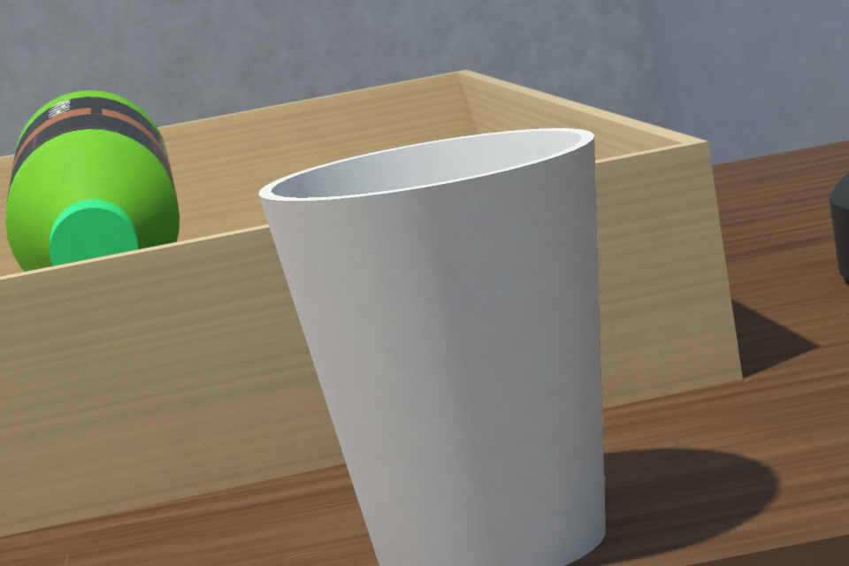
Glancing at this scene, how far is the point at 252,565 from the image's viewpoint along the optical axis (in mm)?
508

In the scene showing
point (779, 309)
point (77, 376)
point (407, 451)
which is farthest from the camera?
point (779, 309)

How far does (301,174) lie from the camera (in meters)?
0.493

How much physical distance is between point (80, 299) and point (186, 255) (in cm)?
3.3

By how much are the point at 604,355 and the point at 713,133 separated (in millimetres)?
3950

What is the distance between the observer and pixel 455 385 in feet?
1.464

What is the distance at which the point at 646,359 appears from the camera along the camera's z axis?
0.597 m

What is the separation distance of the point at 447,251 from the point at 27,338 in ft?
0.584

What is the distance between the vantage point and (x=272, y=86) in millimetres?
4140

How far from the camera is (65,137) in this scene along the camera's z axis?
70.6 centimetres

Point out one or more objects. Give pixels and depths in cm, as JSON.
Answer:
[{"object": "bottle", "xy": [89, 183], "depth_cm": 68.6}]

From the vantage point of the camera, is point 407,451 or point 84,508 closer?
point 407,451

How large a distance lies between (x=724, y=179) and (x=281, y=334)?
44.7cm

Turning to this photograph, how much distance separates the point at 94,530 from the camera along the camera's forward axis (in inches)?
22.21

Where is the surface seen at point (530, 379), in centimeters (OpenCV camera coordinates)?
(2.4, 2.2, 45.0)

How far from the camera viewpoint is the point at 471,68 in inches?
171.96

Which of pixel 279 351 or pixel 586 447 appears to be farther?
pixel 279 351

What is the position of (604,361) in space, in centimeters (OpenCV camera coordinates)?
(5.5, 2.4, 59.5)
